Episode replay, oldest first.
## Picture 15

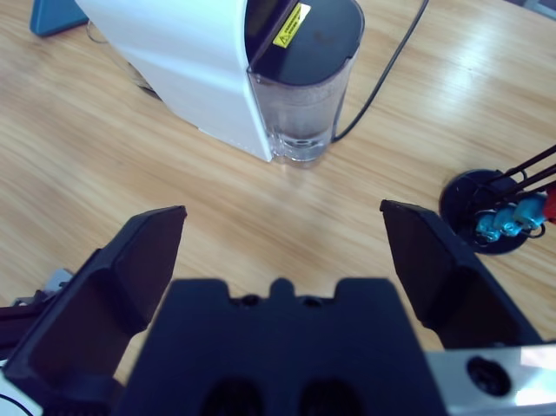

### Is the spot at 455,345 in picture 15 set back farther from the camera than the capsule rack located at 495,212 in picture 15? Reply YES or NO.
NO

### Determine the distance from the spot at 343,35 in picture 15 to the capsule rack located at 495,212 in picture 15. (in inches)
9.4 in

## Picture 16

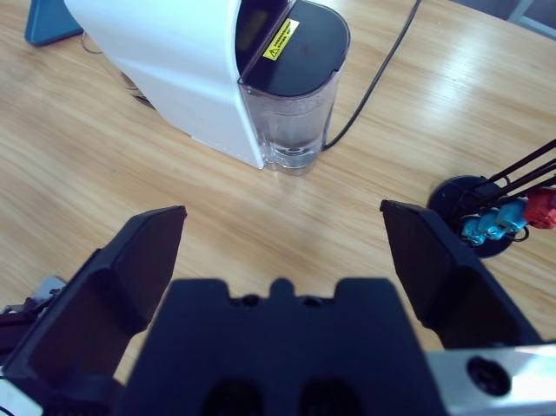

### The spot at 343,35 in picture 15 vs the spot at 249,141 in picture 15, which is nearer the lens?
The spot at 343,35 in picture 15 is closer.

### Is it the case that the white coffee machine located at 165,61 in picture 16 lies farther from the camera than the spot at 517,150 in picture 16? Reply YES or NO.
NO

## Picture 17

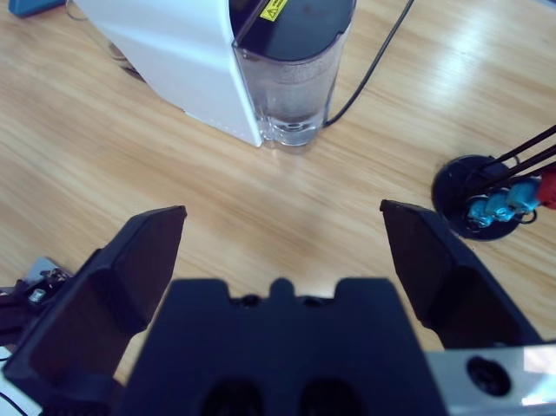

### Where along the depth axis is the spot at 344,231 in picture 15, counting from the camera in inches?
13.4 in.

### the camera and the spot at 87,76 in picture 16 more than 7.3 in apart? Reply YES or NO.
YES

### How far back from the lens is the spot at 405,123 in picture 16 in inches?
14.9 in from the camera.

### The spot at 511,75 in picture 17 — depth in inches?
Maybe 13.9 in.

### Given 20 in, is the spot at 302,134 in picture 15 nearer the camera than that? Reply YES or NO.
YES

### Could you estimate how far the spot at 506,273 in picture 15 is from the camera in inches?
About 12.3 in from the camera.

